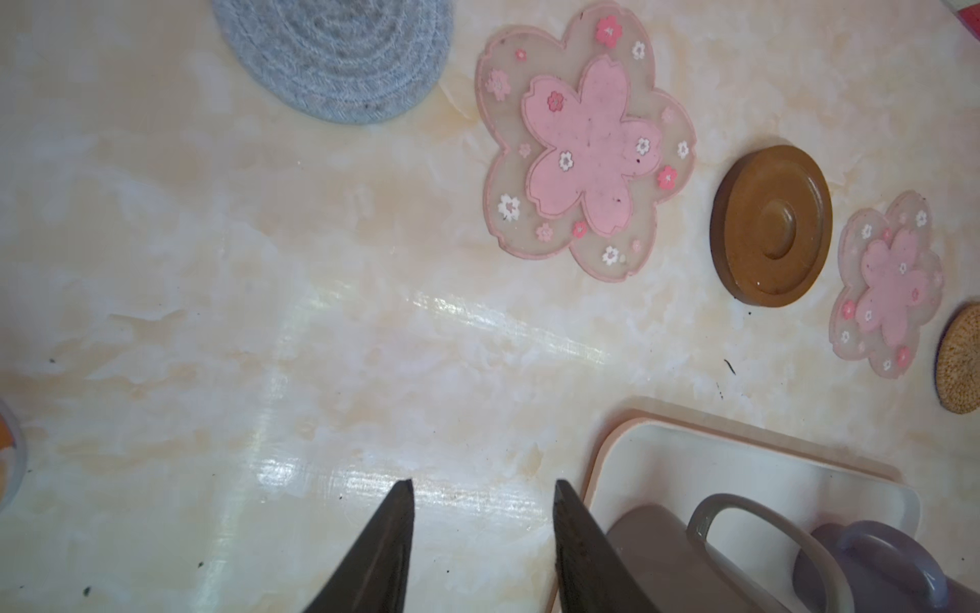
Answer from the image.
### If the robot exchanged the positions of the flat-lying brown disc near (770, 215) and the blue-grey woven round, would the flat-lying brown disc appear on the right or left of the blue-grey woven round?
left

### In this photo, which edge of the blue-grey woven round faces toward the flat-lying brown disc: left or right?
right

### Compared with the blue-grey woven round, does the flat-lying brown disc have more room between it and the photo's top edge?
yes

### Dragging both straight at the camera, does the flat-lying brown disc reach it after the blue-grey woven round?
yes

